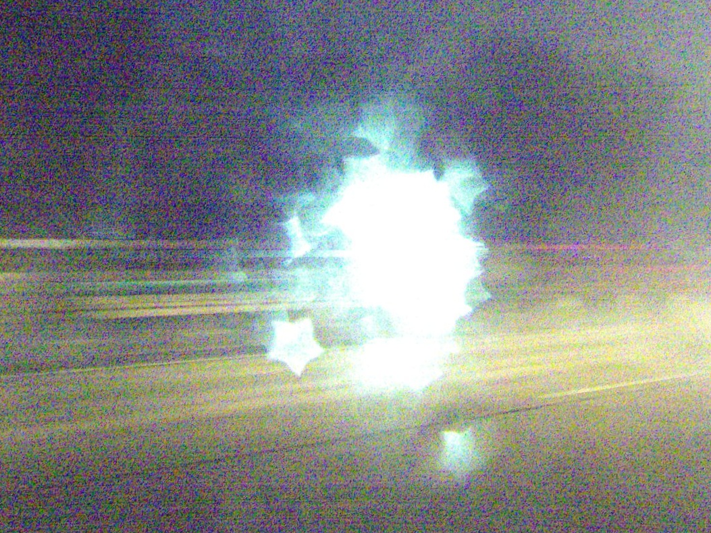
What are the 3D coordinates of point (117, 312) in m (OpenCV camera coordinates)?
(-3.34, 0.62, 9.37)

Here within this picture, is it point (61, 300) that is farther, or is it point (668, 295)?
point (668, 295)

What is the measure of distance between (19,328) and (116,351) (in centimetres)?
153

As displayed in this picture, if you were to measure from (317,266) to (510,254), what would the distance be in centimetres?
667

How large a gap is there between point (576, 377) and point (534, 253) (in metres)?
9.68

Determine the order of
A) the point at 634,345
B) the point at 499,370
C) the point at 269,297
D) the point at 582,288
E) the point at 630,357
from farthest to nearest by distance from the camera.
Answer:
the point at 582,288 > the point at 269,297 > the point at 634,345 > the point at 630,357 > the point at 499,370

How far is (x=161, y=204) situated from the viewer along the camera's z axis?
3266cm

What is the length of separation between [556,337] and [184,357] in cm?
575

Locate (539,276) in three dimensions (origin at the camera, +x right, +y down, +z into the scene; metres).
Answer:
(3.75, 0.19, 13.56)

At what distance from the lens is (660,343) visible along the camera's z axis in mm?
9879

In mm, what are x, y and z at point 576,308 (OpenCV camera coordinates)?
(4732, 863, 14202)

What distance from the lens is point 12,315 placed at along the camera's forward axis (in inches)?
340

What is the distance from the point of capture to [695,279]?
54.0ft

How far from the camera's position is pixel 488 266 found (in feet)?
43.3

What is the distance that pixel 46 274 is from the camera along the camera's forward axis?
29.6ft

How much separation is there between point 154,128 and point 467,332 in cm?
2528

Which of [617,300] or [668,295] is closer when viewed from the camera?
[617,300]

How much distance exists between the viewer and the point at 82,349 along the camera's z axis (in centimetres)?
872

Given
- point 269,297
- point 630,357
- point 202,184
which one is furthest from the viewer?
point 202,184

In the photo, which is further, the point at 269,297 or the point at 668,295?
the point at 668,295

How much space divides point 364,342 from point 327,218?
35.4 metres

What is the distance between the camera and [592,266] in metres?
14.7

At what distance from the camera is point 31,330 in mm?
9301
